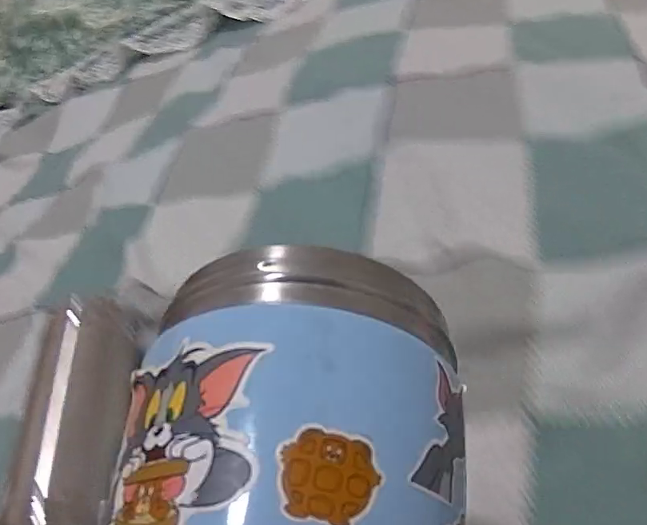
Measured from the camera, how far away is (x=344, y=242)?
1.179ft

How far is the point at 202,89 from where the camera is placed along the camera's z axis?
2.140 feet

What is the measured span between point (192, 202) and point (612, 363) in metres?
0.342

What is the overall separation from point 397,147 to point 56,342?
0.256 metres

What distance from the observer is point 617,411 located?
222 millimetres

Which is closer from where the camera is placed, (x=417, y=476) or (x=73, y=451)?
(x=417, y=476)

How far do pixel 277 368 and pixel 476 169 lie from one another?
0.295 m

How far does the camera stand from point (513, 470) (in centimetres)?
22.2

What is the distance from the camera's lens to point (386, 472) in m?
0.095

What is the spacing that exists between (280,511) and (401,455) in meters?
0.024

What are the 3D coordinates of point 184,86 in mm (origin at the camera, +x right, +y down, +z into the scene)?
(-160, -216, 681)

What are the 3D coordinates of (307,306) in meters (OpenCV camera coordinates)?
(-0.003, 0.008, 0.111)

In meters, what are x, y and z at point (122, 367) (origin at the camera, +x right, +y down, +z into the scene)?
(-0.113, 0.056, 0.317)

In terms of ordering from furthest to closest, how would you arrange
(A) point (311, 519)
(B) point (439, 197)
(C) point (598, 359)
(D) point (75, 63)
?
1. (D) point (75, 63)
2. (B) point (439, 197)
3. (C) point (598, 359)
4. (A) point (311, 519)

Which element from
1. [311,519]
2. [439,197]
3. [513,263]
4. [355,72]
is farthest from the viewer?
[355,72]

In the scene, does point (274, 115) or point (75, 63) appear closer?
point (274, 115)

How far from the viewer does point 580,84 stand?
39.8cm

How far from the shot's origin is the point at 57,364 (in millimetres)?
305

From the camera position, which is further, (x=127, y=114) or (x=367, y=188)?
(x=127, y=114)

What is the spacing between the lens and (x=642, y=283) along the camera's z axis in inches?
10.18

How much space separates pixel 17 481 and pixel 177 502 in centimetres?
21.5

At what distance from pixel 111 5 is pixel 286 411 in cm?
104.4

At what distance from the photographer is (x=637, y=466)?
202mm
